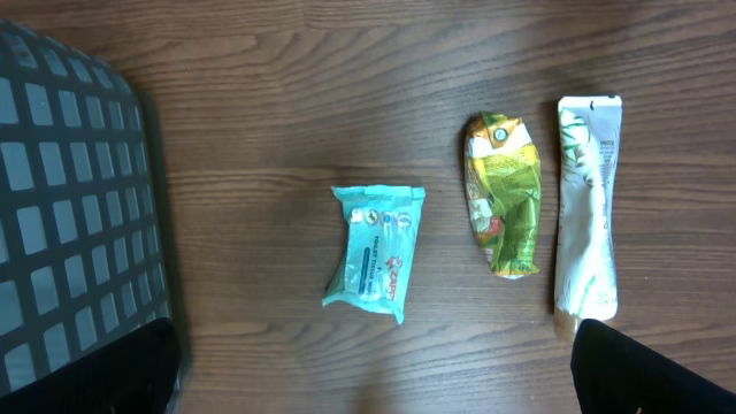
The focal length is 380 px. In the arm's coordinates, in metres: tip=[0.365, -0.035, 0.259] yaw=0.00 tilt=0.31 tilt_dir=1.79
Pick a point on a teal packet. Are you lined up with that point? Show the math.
Teal packet: at (382, 207)
Going straight down, the gripper lands at: (387, 204)
Offset right in the picture: about -0.005 m
Offset up in the picture: about -0.003 m
Picture right, in the arm's axes = (cos(yaw), sin(yaw)) = (cos(0.00), sin(0.00)) = (1.000, 0.000)
Picture up, in the arm's axes = (-sin(yaw), cos(yaw)) = (0.000, 1.000)
Move = offset right * picture right + offset up * picture up = -0.005 * (1.000, 0.000) + (-0.003) * (0.000, 1.000) = (-0.005, -0.003) m
Target = tip + move = (0.365, -0.035) + (-0.005, -0.003) = (0.360, -0.038) m
Length of the move = sqrt((-0.005)^2 + (-0.003)^2) = 0.006 m
Lined up (within 0.02 m)? 0.006 < 0.02, so yes
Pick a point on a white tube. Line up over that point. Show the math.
White tube: at (587, 298)
Going straight down, the gripper lands at: (387, 204)
Offset right in the picture: about 0.168 m
Offset up in the picture: about -0.072 m
Picture right, in the arm's axes = (cos(yaw), sin(yaw)) = (cos(0.00), sin(0.00)) = (1.000, 0.000)
Picture up, in the arm's axes = (-sin(yaw), cos(yaw)) = (0.000, 1.000)
Move = offset right * picture right + offset up * picture up = 0.168 * (1.000, 0.000) + (-0.072) * (0.000, 1.000) = (0.168, -0.072) m
Target = tip + move = (0.365, -0.035) + (0.168, -0.072) = (0.533, -0.107) m
Length of the move = sqrt(0.168^2 + (-0.072)^2) = 0.183 m
Already lined up (within 0.02 m)? 0.183 >= 0.02, so no
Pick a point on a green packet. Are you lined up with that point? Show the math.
Green packet: at (501, 156)
Going straight down, the gripper lands at: (387, 204)
Offset right in the picture: about 0.090 m
Offset up in the picture: about 0.044 m
Picture right, in the arm's axes = (cos(yaw), sin(yaw)) = (cos(0.00), sin(0.00)) = (1.000, 0.000)
Picture up, in the arm's axes = (-sin(yaw), cos(yaw)) = (0.000, 1.000)
Move = offset right * picture right + offset up * picture up = 0.090 * (1.000, 0.000) + 0.044 * (0.000, 1.000) = (0.090, 0.044) m
Target = tip + move = (0.365, -0.035) + (0.090, 0.044) = (0.455, 0.009) m
Length of the move = sqrt(0.090^2 + 0.044^2) = 0.100 m
Lined up (within 0.02 m)? 0.100 >= 0.02, so no
